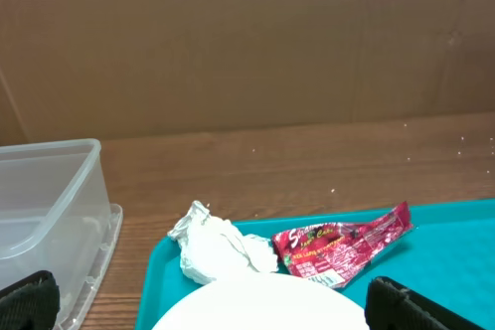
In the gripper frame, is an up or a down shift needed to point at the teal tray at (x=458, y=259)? Down.
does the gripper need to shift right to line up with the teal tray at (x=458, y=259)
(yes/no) Yes.
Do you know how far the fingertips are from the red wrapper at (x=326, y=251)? 24.1 centimetres.
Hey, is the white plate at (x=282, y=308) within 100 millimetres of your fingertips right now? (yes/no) No.
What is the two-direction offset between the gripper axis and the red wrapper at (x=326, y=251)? 10.8 centimetres right, 12.9 centimetres down.
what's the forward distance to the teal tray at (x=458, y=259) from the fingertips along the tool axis 16.2 centimetres.
